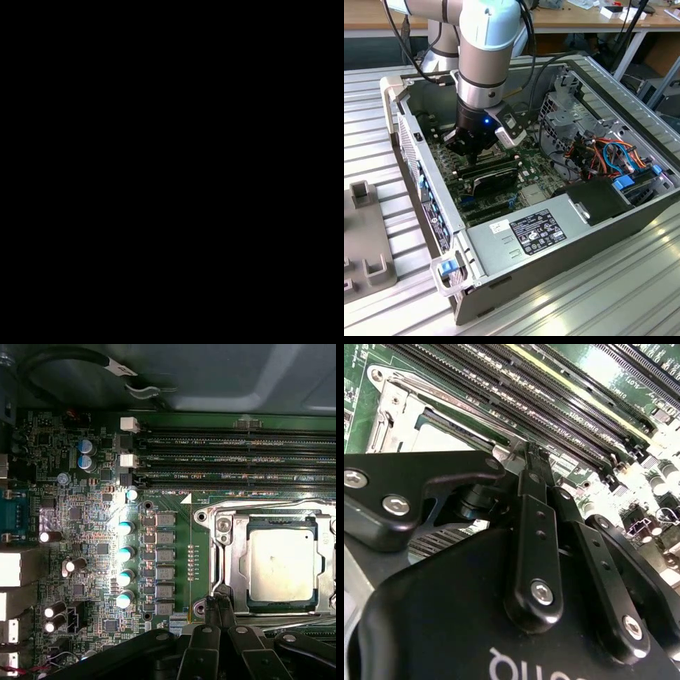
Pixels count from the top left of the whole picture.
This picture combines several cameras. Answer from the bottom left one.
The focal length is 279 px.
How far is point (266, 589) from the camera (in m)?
0.164
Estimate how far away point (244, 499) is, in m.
0.171
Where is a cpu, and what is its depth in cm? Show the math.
Location: (280, 564)
Opposite edges: (282, 529), (282, 601)
Apparent size = 601 - 529 = 72 px
Physical size ~ 4.3 cm
Distance = focal length * physical size / apparent size = 279 * 4.3 / 72 = 16.7 cm
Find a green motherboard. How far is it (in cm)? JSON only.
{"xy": [86, 554], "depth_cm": 16.7}
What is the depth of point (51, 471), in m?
0.167
